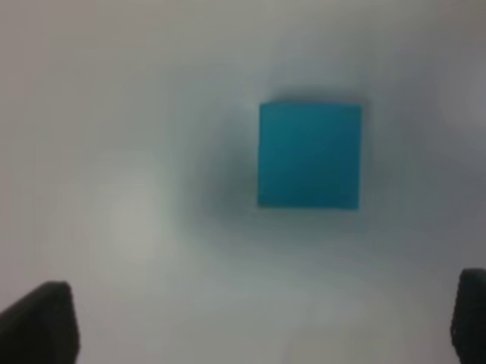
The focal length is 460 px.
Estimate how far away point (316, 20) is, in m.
0.200
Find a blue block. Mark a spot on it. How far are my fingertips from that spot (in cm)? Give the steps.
Where the fingertips would meet: at (259, 302), depth ≈ 12.0 cm
Blue block: at (309, 147), depth ≈ 16.8 cm
Forward = object depth − fingertip depth = 16.8 − 12.0 = 4.8 cm
Right of the fingertips ≈ 2.0 cm
Down from the fingertips ≈ -4.4 cm
Distance = √(forward² + right² + down²) = √(4.8² + 2.0² + (-4.4)²) = 6.8 cm
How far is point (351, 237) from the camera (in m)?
0.206
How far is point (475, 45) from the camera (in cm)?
19.7
